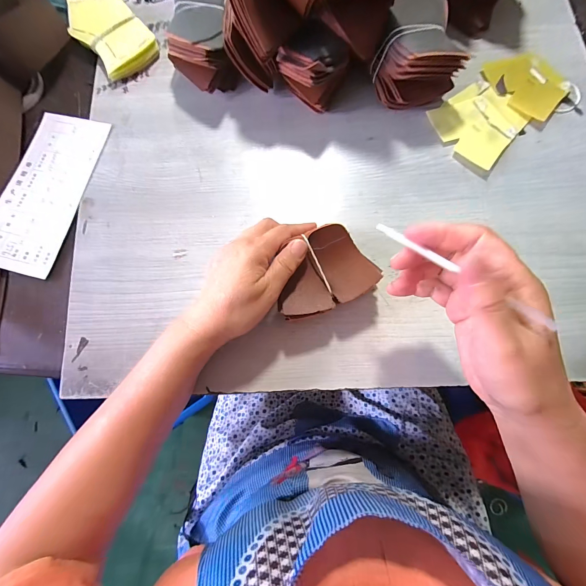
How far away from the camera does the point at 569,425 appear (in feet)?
0.61

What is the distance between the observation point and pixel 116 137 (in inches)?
14.73

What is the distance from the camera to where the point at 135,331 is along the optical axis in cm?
31.9

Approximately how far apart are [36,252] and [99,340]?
0.13m

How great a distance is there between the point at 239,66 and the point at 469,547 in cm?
50.5

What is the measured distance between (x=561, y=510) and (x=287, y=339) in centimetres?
24.5

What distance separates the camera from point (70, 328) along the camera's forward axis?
0.32m

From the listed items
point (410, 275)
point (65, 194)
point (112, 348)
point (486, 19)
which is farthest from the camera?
point (486, 19)

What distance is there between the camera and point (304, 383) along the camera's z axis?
0.978ft

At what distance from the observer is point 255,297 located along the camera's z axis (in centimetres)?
25.3

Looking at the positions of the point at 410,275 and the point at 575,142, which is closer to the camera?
the point at 410,275

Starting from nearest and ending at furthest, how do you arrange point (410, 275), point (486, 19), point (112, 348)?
point (410, 275), point (112, 348), point (486, 19)

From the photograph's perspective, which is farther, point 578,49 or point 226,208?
point 578,49

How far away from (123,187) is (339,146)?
0.26 m

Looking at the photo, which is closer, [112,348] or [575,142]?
[112,348]

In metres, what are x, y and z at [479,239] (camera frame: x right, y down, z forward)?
(0.119, -0.034, 0.196)

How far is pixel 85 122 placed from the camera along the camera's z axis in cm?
38.2

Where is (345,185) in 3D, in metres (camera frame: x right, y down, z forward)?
(0.061, -0.125, 0.358)

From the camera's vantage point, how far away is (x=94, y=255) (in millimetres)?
341

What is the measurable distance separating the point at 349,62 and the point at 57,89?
389mm

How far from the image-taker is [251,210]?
1.142ft

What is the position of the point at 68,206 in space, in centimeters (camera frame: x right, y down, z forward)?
(-26.8, -10.2, 35.2)

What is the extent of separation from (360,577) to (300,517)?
0.207ft
